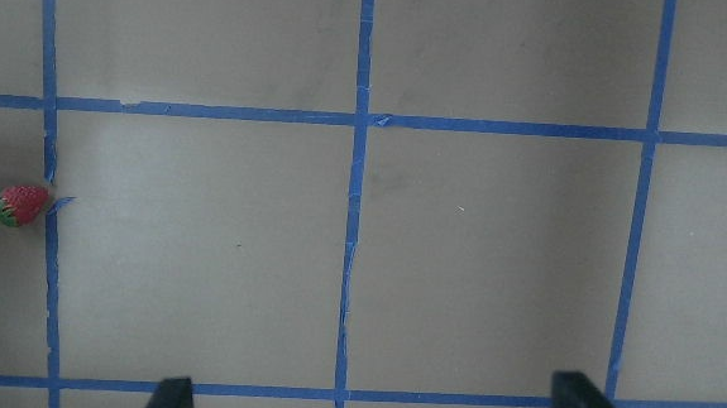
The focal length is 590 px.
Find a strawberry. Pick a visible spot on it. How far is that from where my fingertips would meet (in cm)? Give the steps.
Where the fingertips would meet: pixel (368, 388), depth ~ 16.0 cm
Strawberry: pixel (17, 204), depth ~ 44.2 cm
Forward = object depth - fingertip depth = 44.2 - 16.0 = 28.2 cm
Right of the fingertips ~ -24.4 cm
Down from the fingertips ~ -3.8 cm
Distance = sqrt(forward**2 + right**2 + down**2) = sqrt(28.2**2 + (-24.4)**2 + (-3.8)**2) = 37.5 cm
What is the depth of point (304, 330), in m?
0.493
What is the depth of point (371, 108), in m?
0.466
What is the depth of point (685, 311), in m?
0.501
